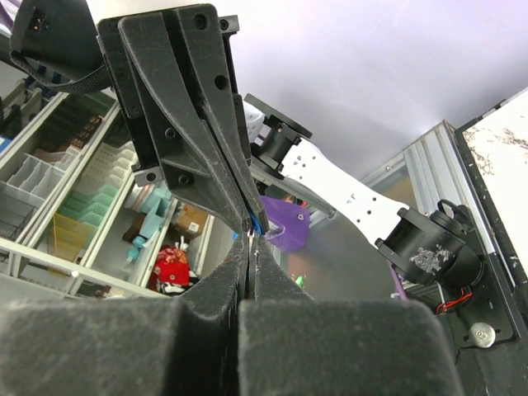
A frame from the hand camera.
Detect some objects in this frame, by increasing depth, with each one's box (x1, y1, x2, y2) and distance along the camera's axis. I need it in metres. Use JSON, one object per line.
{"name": "purple plastic bin", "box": [261, 196, 309, 252], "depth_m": 0.818}
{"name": "yellow plastic bin", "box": [48, 214, 96, 262], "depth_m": 1.814}
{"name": "clear plastic bin", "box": [5, 154, 64, 207], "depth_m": 1.901}
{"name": "red cloth bag", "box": [148, 246, 190, 291], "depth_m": 1.957}

